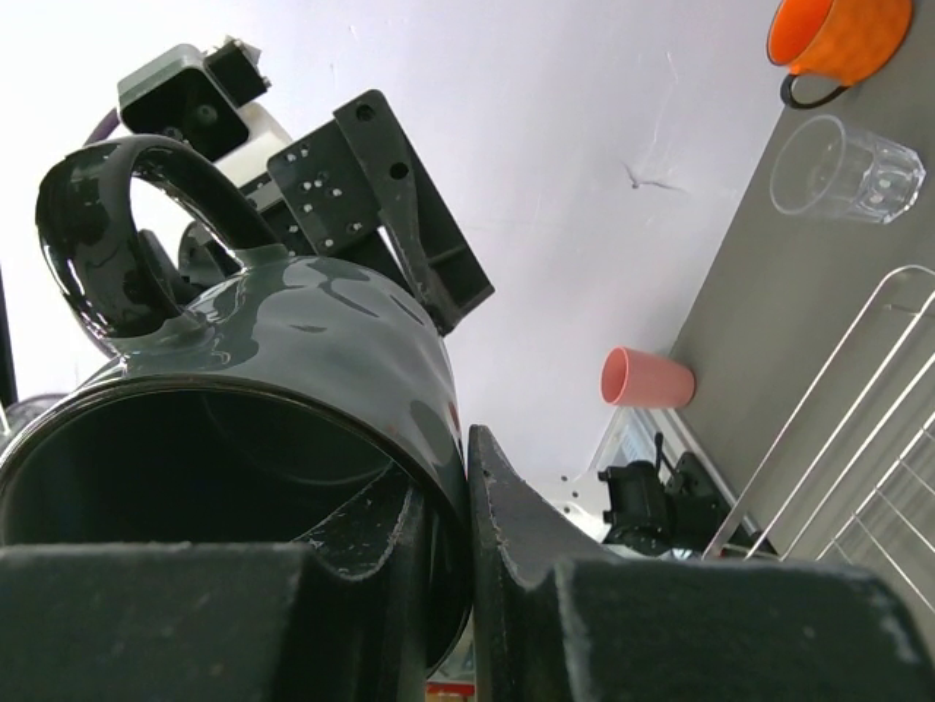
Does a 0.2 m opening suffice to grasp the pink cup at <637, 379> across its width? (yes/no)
yes

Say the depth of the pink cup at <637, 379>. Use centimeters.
From the lens, the pink cup at <637, 379> is about 72.7 cm away.

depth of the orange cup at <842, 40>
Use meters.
The estimated depth of the orange cup at <842, 40> from the camera is 0.514 m.

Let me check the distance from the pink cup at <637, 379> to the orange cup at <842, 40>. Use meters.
The pink cup at <637, 379> and the orange cup at <842, 40> sit about 0.401 m from each other.

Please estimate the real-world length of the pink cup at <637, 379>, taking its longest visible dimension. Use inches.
The estimate for the length of the pink cup at <637, 379> is 4.7 in.

